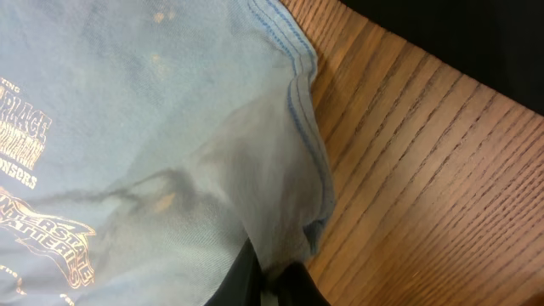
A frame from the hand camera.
Which is closer to where the photo was taken from, point (412, 90) or point (262, 274)?
Point (262, 274)
Which is closer to where the photo was taken from, point (191, 46) or point (91, 219)?
Point (191, 46)
I want to know how far point (200, 28) is from the camera. Round it.
15cm
Distance of point (434, 139) from the lens? Round it.
15cm
